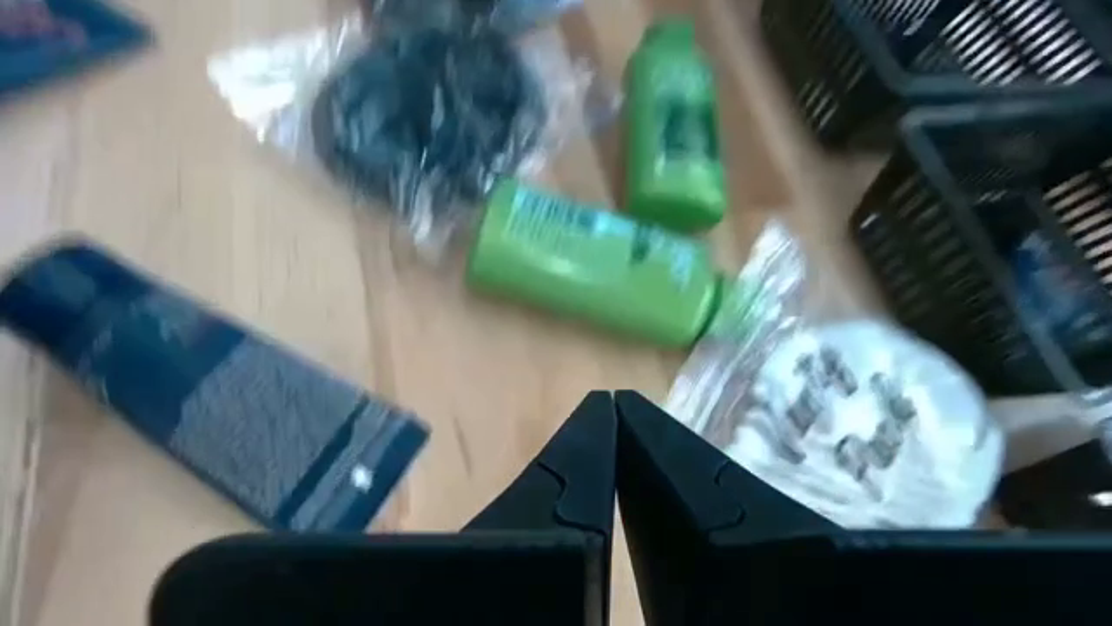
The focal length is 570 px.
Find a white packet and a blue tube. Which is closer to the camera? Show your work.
White packet: pixel (847, 418), depth ≈ 17.9 cm
Blue tube: pixel (200, 399), depth ≈ 13.9 cm
Comparison: 13.9 < 17.9
Closer to the camera: blue tube
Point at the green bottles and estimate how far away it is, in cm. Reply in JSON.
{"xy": [600, 261], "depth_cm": 18.1}
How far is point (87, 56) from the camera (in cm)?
18.4
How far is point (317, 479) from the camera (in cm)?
14.8
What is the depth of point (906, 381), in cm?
18.7
